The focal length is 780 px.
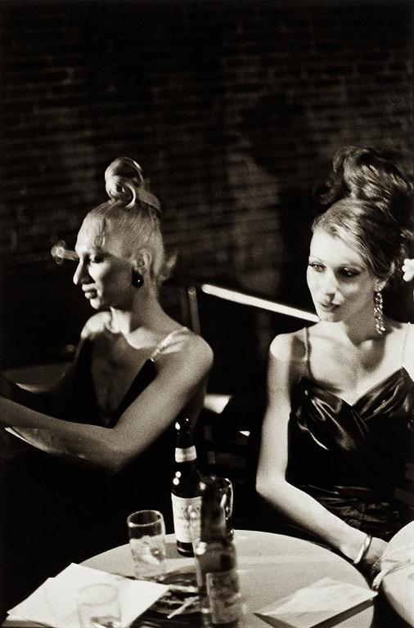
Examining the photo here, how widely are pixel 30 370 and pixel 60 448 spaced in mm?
272

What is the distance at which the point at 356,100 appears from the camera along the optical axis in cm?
242

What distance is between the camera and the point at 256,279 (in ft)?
8.25

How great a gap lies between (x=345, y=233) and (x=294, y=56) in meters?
0.59

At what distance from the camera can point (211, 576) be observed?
1.95 m

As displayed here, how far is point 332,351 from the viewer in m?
2.35

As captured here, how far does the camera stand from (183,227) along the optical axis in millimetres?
2488

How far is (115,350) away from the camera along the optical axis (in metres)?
2.55

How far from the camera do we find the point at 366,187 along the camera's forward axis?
2262mm

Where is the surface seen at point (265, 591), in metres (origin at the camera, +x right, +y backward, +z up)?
(0.16, -2.07, -0.74)

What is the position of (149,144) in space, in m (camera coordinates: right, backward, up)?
(-0.18, -2.44, 0.53)

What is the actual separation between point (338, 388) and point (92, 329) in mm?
817

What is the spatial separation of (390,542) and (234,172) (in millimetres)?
1233

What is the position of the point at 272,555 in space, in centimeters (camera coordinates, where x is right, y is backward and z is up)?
(19, -223, -70)

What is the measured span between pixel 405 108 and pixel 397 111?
1.2 inches

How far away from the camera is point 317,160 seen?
2.39 metres

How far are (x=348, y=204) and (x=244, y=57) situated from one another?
1.89 ft

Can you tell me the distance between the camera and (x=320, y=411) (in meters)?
2.38
